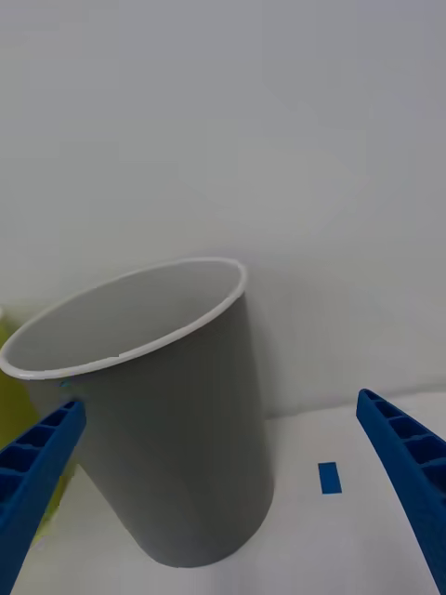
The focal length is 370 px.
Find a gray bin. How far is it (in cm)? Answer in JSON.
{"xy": [177, 428], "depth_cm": 25.2}
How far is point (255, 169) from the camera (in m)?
0.353
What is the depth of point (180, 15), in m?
0.302
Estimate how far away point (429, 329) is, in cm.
41.6
